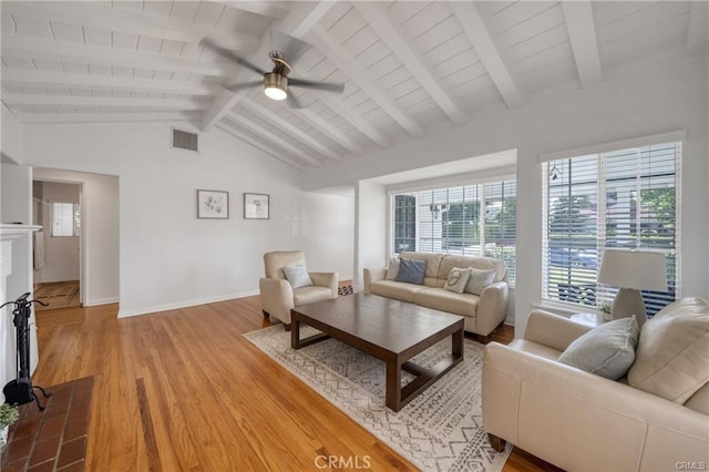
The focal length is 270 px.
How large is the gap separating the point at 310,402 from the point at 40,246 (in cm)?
724

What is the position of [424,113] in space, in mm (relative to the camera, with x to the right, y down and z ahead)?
(904, -1574, 3506)

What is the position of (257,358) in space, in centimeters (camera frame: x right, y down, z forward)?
(-97, 122, 272)

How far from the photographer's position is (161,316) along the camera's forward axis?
4.04m

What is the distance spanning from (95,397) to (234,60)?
2.85 meters

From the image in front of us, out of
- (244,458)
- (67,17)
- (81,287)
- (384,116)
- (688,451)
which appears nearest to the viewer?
(688,451)

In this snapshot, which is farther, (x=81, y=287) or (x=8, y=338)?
(x=81, y=287)

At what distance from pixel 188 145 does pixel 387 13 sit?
385 centimetres

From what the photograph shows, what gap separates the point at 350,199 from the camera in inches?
278

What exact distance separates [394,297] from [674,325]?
2.94 m

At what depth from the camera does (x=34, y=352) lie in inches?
98.1

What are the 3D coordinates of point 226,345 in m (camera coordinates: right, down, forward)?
(-1.42, 1.21, 3.03)

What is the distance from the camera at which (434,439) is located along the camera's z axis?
1.69 m

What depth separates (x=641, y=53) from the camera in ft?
7.31

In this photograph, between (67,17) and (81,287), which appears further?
(81,287)

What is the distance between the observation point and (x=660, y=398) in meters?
1.15

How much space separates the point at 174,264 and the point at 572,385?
512 cm

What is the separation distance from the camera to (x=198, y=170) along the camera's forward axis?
4699 millimetres

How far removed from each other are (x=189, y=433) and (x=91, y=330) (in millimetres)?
2839

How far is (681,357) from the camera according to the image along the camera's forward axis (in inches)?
44.8

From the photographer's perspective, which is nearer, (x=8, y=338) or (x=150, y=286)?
(x=8, y=338)

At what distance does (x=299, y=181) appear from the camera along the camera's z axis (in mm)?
6051

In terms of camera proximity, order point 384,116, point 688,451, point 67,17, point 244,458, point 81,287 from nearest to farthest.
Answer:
point 688,451, point 244,458, point 67,17, point 384,116, point 81,287
